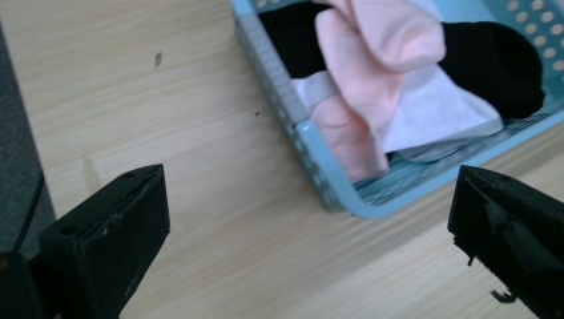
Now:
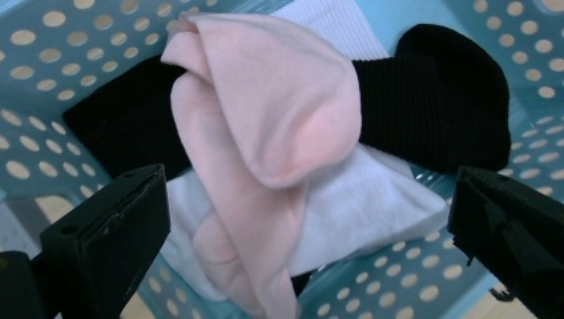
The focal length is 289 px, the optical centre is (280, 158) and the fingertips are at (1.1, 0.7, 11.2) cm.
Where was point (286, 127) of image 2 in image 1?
[403, 32]
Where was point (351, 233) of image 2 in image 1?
[427, 127]
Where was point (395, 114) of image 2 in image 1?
[466, 56]
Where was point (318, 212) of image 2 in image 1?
[405, 109]
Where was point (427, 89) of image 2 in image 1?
[488, 45]
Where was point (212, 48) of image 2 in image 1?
out of view
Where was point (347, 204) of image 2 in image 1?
[427, 106]
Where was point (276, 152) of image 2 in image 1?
[396, 43]
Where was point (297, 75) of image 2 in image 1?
[409, 10]
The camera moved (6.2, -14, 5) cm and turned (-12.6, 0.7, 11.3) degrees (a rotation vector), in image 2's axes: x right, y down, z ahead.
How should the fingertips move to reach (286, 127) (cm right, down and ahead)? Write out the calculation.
Same point in image 1: (403, 32)
Lens distortion: small
Without the rotation = (403, 32) rotated by (12.6, -0.7, -11.3) degrees = (379, -78)
Disparity in y = -78 - 127 = -205 px
Pixels from centre = -78 - 158 = -236 px
Depth = (focal length × move down - pixels from centre × move ahead) / disparity = (289 × (-14) - (-236) × 5) / (-205) = (-4046 - (-1180)) / (-205) = -2866 / (-205) = 14.0 cm
Right of the camera = (x - centre x) × depth / focal length = (286 - 280) × 14.0 / 289 = 0.3 cm
Down from the camera = (y - centre y) × depth / focal length = (127 - 158) × 14.0 / 289 = -1.5 cm
From the fingertips = (right, down, depth) - fingertips = (0.3, -1.5, 14.0) - (1.1, 0.7, 11.2) = (-0.8, -2.2, 2.8) cm
Between the fingers? no
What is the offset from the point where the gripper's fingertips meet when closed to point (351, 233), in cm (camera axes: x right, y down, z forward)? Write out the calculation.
Same point in image 1: (427, 127)
Lens distortion: small
Without the rotation = (427, 127) rotated by (12.6, -0.7, -11.3) degrees = (416, 31)
Disparity in y = 31 - 233 = -202 px
Pixels from centre = 31 - 158 = -127 px
Depth = (focal length × move down - pixels from centre × move ahead) / disparity = (289 × (-14) - (-127) × 5) / (-202) = (-4046 - (-635)) / (-202) = -3411 / (-202) = 16.9 cm
Right of the camera = (x - centre x) × depth / focal length = (351 - 280) × 16.9 / 289 = 4.2 cm
Down from the camera = (y - centre y) × depth / focal length = (233 - 158) × 16.9 / 289 = 4.4 cm
From the fingertips = (right, down, depth) - fingertips = (4.2, 4.4, 16.9) - (1.1, 0.7, 11.2) = (3.1, 3.7, 5.7) cm
Between the fingers? no
